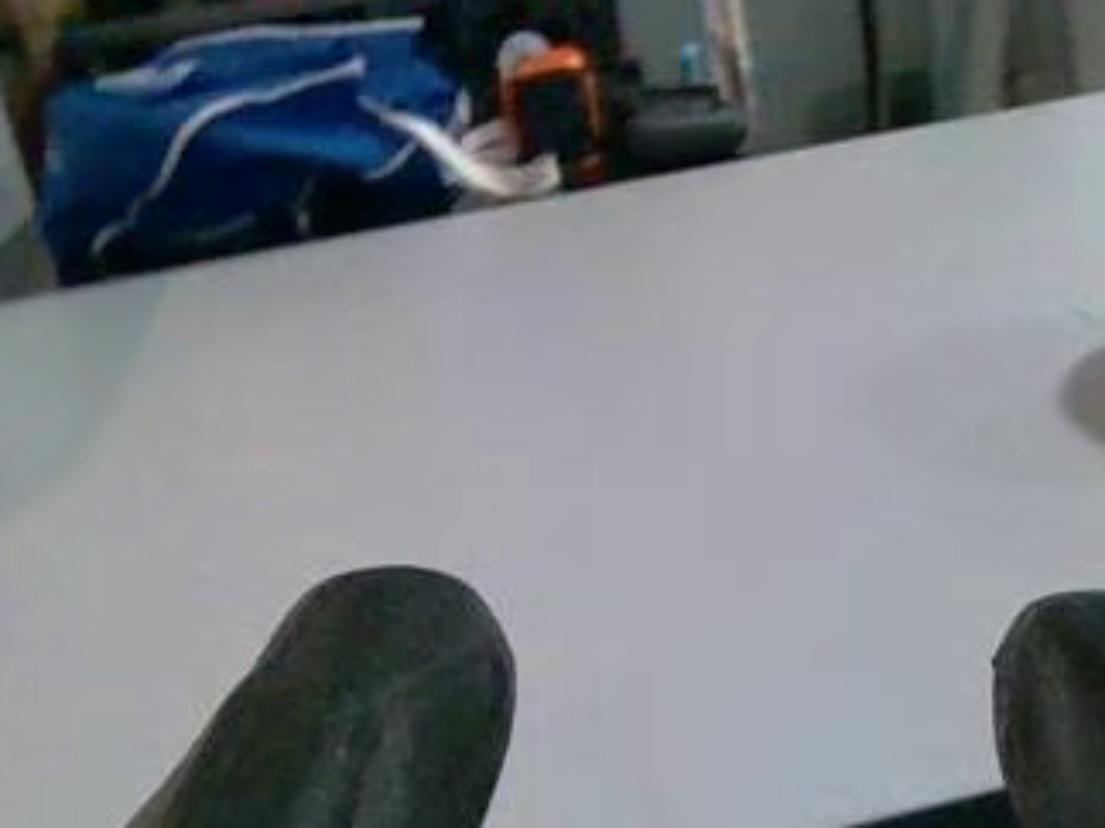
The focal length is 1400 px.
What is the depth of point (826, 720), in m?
0.341
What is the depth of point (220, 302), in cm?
80.9
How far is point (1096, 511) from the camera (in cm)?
41.3
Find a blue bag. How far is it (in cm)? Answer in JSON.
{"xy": [258, 138], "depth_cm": 94.5}
